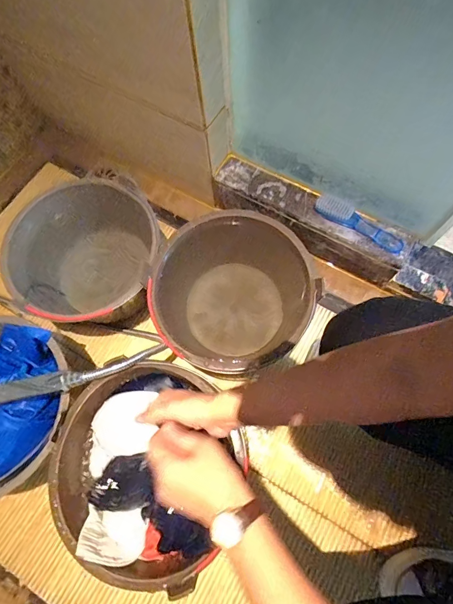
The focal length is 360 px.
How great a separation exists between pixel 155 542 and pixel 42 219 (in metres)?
0.578

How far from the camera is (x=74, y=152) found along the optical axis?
0.947m

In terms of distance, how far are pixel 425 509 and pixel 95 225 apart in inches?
31.78

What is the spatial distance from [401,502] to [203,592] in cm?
37.0

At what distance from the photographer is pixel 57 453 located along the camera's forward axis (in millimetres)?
515

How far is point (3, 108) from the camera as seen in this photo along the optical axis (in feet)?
2.799

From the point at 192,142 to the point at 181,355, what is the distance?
43.4cm

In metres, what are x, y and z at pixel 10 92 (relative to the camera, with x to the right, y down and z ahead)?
(-0.511, -0.496, 0.839)

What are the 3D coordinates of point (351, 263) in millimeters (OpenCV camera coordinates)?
(266, -83, 744)

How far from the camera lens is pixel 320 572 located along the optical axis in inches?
23.49

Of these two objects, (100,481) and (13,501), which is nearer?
(100,481)

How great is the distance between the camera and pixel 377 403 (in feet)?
1.161

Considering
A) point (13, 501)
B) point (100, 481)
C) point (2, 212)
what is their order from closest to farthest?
point (100, 481) < point (13, 501) < point (2, 212)

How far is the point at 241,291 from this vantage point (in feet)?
2.421

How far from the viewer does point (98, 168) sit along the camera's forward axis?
3.148 feet

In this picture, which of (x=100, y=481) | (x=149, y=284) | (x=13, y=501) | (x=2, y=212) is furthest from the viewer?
(x=2, y=212)

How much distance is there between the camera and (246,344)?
2.277 feet

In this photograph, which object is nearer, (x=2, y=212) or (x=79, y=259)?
(x=79, y=259)

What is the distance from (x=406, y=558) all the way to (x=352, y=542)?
8.5 cm

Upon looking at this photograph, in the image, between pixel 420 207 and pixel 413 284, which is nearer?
pixel 420 207

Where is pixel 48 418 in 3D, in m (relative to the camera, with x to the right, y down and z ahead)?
(-0.280, 0.183, 0.572)

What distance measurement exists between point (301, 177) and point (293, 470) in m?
0.572

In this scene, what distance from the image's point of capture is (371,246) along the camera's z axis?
0.691m
